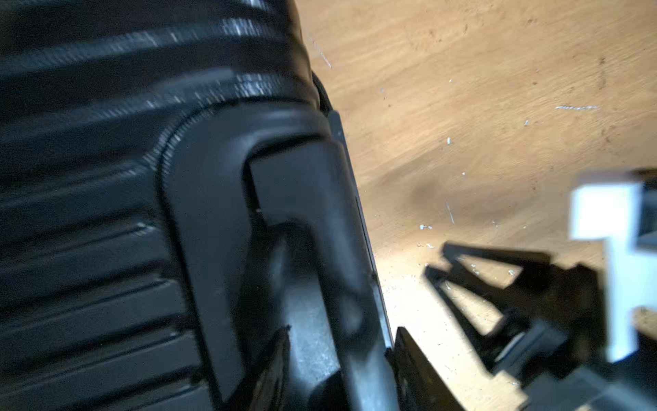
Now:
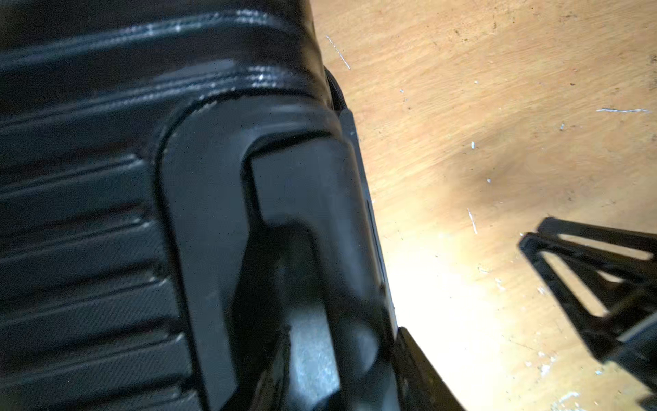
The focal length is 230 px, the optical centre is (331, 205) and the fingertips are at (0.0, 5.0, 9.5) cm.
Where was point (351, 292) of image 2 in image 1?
[348, 281]
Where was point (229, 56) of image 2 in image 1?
[225, 65]
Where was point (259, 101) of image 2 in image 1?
[256, 108]
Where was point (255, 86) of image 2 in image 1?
[252, 94]
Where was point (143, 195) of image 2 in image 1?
[147, 200]
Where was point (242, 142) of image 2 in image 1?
[241, 147]
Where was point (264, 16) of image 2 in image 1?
[256, 25]
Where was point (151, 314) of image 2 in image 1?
[159, 313]
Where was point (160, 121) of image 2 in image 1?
[161, 129]
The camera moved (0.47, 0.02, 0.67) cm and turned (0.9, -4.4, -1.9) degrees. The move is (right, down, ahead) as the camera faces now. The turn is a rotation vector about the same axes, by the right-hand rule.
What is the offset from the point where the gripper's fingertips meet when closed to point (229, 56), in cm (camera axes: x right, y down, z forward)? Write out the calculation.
Match in image 1: (225, 65)
Lens distortion: small
With the camera's turn undone = (225, 65) rotated by (-0.9, 4.4, 1.9) degrees = (251, 71)
Shift in x = 251 - 229 = 22 px
Pixels from centre = 251 - 331 = -80 px
Depth = (focal length * move right - pixels from centre * move ahead) / shift = (230 * 0.47 - (-80) * 0.67) / 22 = (108.1 - (-53.6)) / 22 = 161.7 / 22 = 7.3 cm
Right of the camera: about -3.3 cm
Down from the camera: about -4.5 cm
From the fingertips = (right, down, depth) - fingertips = (-3.3, -4.5, 7.3) - (0.0, 5.0, 9.5) = (-3.3, -9.5, -2.2) cm
Between the fingers? no
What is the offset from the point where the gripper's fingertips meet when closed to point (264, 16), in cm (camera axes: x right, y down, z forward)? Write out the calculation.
Match in image 1: (256, 25)
Lens distortion: small
With the camera's turn undone = (256, 25) rotated by (-0.9, 4.4, 1.9) degrees = (282, 32)
Shift in x = 282 - 264 = 18 px
Pixels from centre = 282 - 331 = -49 px
Depth = (focal length * move right - pixels from centre * move ahead) / shift = (230 * 0.47 - (-49) * 0.67) / 18 = (108.1 - (-32.83)) / 18 = 140.93 / 18 = 7.8 cm
Right of the camera: about -2.3 cm
Down from the camera: about -6.0 cm
From the fingertips = (right, down, depth) - fingertips = (-2.3, -6.0, 7.8) - (0.0, 5.0, 9.5) = (-2.3, -11.0, -1.7) cm
Between the fingers? no
